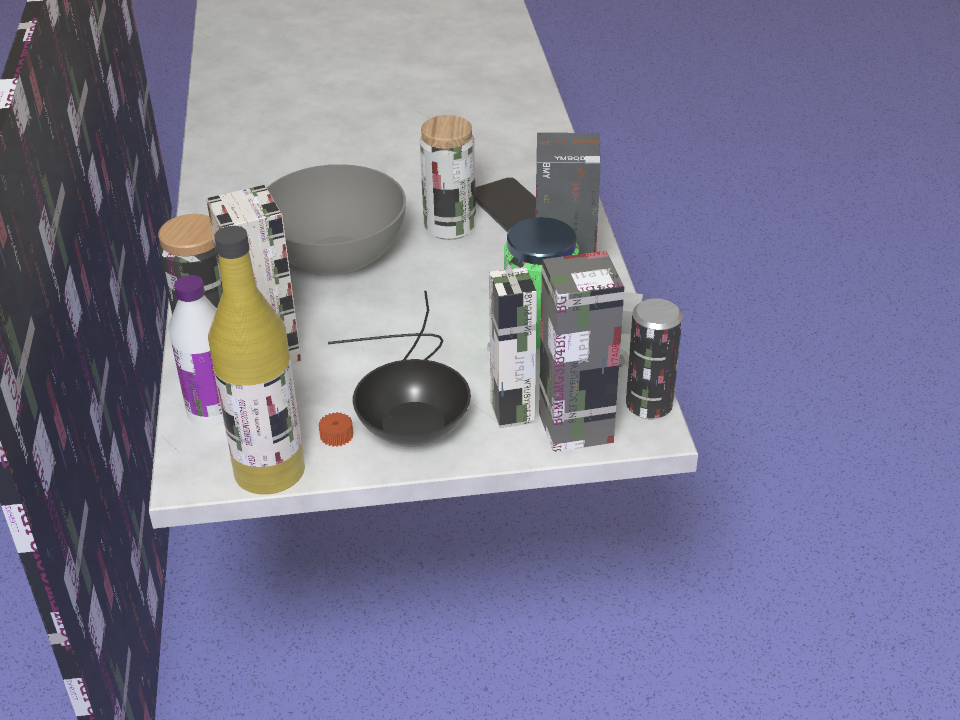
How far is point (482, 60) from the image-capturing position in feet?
6.966

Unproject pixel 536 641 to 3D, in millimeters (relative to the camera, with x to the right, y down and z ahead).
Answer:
(88, 438, 2002)

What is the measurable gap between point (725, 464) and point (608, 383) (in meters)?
1.016

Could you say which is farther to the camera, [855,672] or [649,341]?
[855,672]

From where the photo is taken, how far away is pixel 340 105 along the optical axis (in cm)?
201.0

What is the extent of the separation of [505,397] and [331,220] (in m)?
0.462

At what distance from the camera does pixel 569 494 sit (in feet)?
7.379

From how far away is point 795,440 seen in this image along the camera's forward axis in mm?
2347

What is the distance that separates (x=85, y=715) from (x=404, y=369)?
56.1 centimetres

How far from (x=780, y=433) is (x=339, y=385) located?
3.728ft

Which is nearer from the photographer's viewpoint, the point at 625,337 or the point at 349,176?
the point at 625,337

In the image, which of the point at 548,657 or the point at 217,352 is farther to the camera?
the point at 548,657

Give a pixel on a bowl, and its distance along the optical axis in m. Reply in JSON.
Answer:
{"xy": [338, 216], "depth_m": 1.729}

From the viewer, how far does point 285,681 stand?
195.1 centimetres

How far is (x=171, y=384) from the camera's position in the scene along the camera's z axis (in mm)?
1491

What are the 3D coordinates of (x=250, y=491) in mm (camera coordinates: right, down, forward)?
(-241, 138, 1351)

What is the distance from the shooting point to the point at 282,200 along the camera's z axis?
1.696 metres

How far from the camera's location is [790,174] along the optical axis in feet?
10.057
